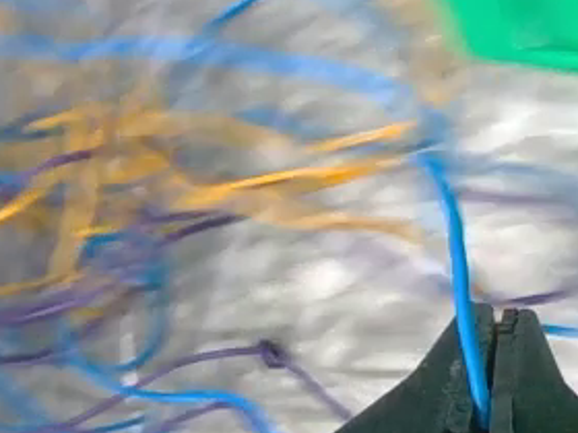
For this image, determine the depth of the spot at 91,102.
26.9 centimetres.
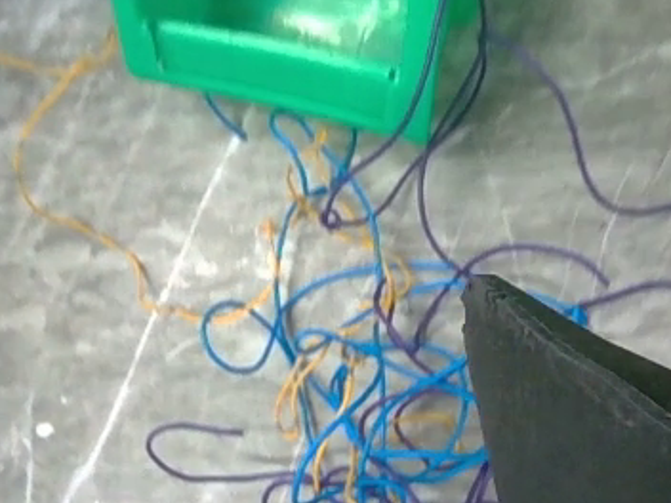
For this image, determine the depth of the spot at 44,275.
34.9 centimetres.
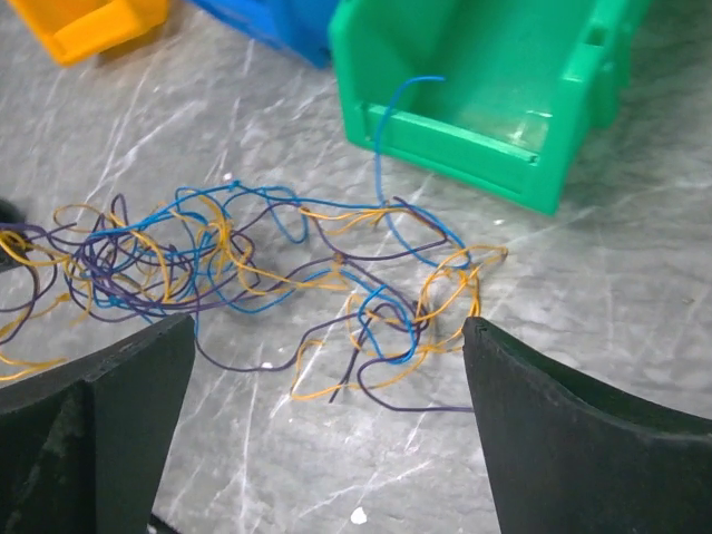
For this image, determine the depth of the spot at 419,317.
27.1 centimetres.
